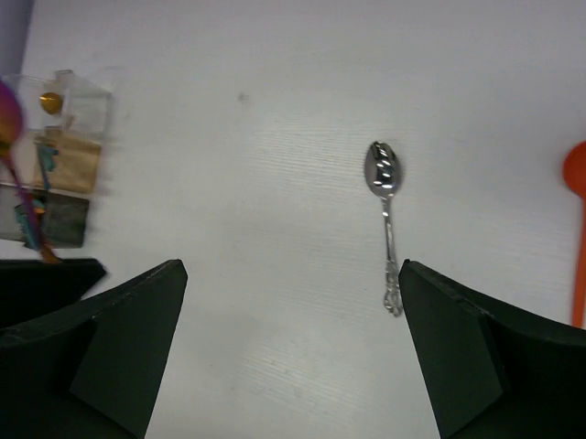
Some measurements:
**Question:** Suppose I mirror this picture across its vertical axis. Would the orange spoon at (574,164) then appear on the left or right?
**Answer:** left

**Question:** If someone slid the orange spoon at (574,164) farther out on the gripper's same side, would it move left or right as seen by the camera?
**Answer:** right

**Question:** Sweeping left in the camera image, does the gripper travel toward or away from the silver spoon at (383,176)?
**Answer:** away from

